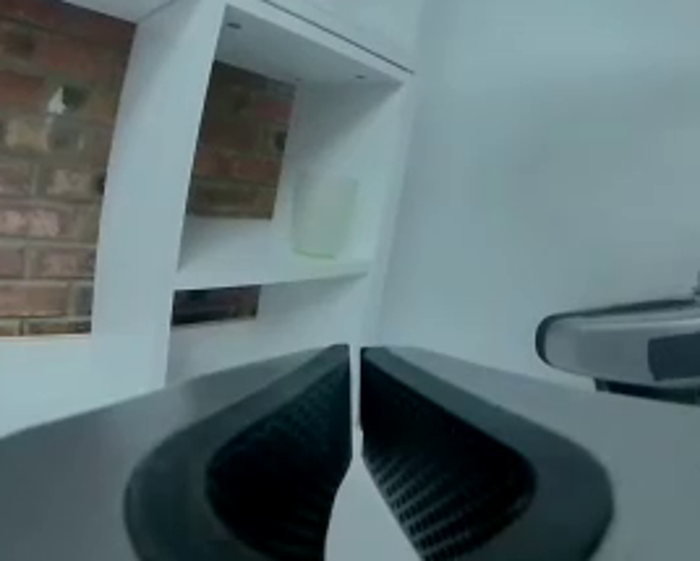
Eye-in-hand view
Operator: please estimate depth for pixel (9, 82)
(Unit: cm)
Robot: 35.9 cm
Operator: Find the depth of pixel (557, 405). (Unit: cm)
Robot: 7.3 cm
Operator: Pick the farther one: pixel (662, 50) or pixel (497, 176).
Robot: pixel (497, 176)
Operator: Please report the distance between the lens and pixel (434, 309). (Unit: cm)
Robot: 67.7 cm
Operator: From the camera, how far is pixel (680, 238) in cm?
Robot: 42.2 cm
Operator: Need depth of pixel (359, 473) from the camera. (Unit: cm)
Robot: 50.1 cm
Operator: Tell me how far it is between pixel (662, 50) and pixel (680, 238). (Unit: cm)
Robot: 25.2 cm
